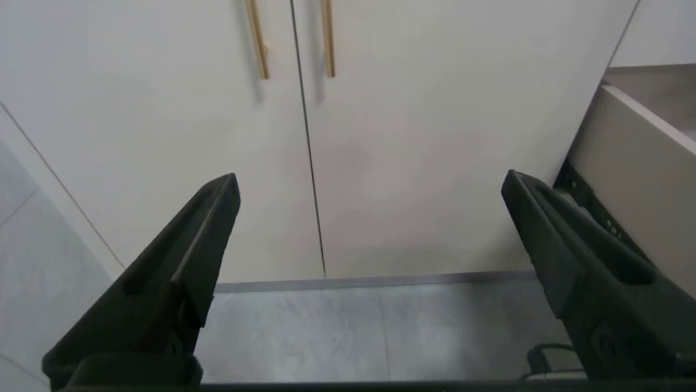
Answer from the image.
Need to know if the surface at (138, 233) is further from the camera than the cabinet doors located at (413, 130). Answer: Yes.
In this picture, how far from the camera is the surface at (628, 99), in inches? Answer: Looks like 18.4 inches.
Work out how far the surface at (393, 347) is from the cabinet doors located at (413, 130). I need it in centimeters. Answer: Roughly 47.9 centimeters.
